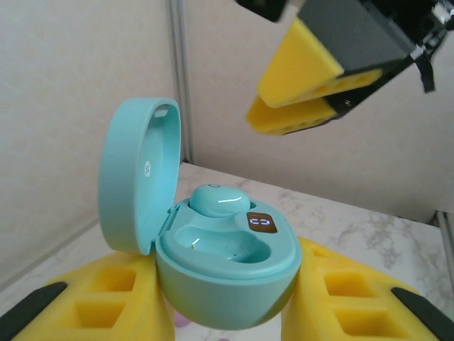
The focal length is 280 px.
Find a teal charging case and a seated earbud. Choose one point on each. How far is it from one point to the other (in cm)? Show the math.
Teal charging case: pixel (225, 263), depth ≈ 6.1 cm
Seated earbud: pixel (211, 200), depth ≈ 9.0 cm
Gap across the image ≈ 1.2 cm
Depth gap = 9.0 − 6.1 = 2.9 cm
Distance = √(gap across the image² + depth gap²) = √(1.2² + 2.9²) = 3.1 cm
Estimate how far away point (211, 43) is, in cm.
75.8
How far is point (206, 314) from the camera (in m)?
0.062
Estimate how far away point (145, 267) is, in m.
0.066
